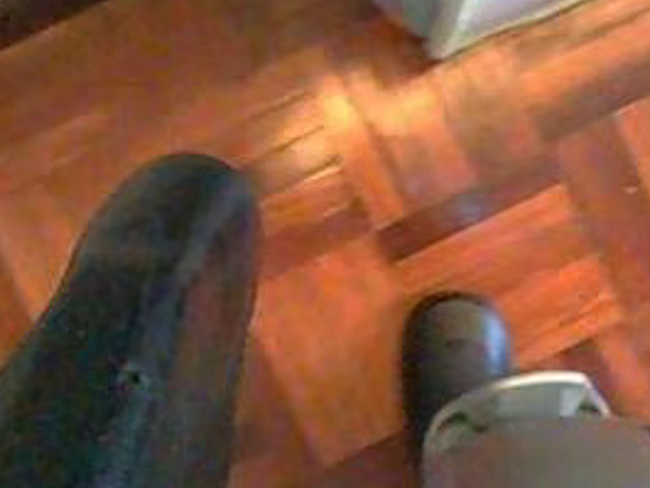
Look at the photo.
In terms of distance to the camera, which is greater: the point at x=226, y=214 or the parquet near x=548, y=155? Answer in a sentence. Answer: The parquet near x=548, y=155 is further.
Distance of the point at x=118, y=376 from the lens (cm)? Answer in a sentence. Answer: It's roughly 6.7cm from the lens.
What depth does the camera see the point at x=47, y=187 at (cm)? Tell me briefly. Answer: 67.6cm from the camera.
If I'm looking through this camera, how far away is the point at x=150, y=121 (cm)? Answer in a sentence. Answer: That's 67.4cm.
